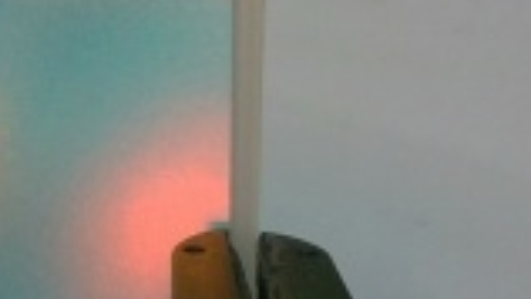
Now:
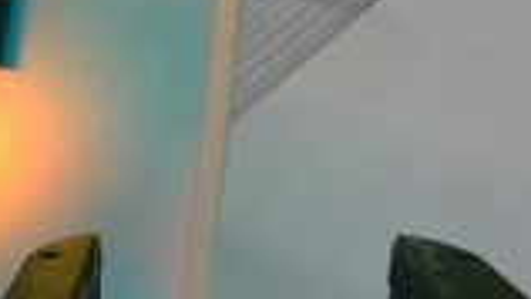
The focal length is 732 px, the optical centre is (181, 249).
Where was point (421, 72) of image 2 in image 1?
[274, 9]
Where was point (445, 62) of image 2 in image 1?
out of view
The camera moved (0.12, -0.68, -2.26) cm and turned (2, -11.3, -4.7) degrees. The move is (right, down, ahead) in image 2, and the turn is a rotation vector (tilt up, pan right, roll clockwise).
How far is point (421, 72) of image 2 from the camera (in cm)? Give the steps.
In image 1: (274, 9)
Lens distortion: small
With the camera's turn undone = (274, 9) rotated by (-2, 11.3, 4.7) degrees = (444, 41)
Shift in y = 41 - 72 = -31 px
Pixels from centre = 41 - 249 = -208 px
Depth = (focal length * move down - pixels from centre * move ahead) / shift = (732 * (-0.68) - (-208) * (-2.26)) / (-31) = (-497.76 - 470.08) / (-31) = -967.84 / (-31) = 31.2 cm
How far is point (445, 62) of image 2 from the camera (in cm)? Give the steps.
In image 1: out of view, so can't triangulate
Depth ≈ 31.6 cm
